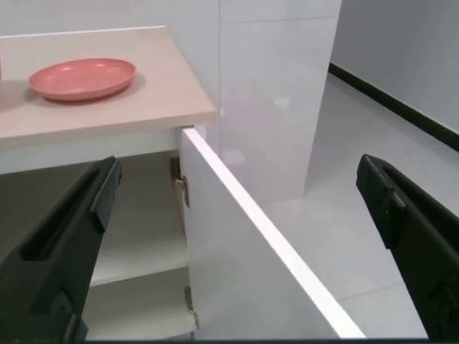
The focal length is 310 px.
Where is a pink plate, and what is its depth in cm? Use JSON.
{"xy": [76, 80], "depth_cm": 52.8}
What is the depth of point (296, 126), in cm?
125.4
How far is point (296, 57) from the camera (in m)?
1.079
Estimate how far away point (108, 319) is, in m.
0.825
